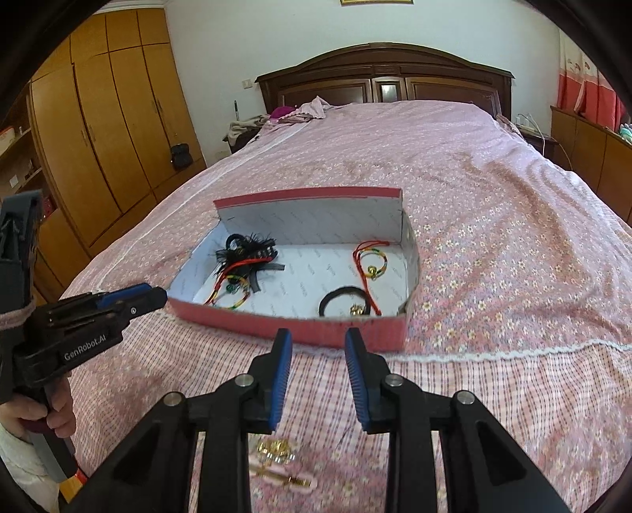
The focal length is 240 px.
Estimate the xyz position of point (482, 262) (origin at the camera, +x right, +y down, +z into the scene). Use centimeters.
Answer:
(20.6, -1.4, 25.0)

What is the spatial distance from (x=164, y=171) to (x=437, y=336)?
2376 millimetres

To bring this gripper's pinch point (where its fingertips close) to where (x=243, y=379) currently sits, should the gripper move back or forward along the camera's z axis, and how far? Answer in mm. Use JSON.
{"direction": "back", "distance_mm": 52}

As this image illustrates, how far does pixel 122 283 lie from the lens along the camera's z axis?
37.7 centimetres

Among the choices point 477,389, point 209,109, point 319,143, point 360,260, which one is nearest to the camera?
point 477,389

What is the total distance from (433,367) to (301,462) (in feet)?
0.444

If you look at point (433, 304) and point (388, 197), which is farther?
point (388, 197)

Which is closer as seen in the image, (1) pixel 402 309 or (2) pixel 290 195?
(1) pixel 402 309

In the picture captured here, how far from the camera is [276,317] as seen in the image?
7.83 inches

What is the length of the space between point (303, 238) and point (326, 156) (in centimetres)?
44.7

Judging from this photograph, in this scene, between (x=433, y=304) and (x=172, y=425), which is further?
(x=433, y=304)

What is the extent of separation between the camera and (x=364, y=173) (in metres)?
0.497

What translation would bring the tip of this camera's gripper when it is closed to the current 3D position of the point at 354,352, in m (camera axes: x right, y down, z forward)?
(0.015, -0.003, -0.031)

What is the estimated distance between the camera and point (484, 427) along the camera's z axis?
5.0 centimetres

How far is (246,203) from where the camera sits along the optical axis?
0.329 metres

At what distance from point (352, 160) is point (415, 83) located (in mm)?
1406

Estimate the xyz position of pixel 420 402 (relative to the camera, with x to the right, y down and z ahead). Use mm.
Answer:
(33, 41, 64)

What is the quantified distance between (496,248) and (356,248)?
19.7 centimetres

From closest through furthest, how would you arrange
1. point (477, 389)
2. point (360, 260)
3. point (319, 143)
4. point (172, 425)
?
point (172, 425), point (477, 389), point (360, 260), point (319, 143)

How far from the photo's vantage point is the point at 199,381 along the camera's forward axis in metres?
0.212

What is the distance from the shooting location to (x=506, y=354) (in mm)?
164

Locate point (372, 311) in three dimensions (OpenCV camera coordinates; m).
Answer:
(0.056, 0.038, 0.239)

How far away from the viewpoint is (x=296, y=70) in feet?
4.614

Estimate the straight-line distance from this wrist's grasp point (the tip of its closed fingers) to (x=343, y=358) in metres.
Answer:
0.094

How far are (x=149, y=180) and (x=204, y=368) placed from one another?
2139 millimetres

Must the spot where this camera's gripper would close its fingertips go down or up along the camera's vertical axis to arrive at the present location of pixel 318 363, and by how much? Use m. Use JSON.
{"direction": "down", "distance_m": 0.045}

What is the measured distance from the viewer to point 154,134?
1529 millimetres
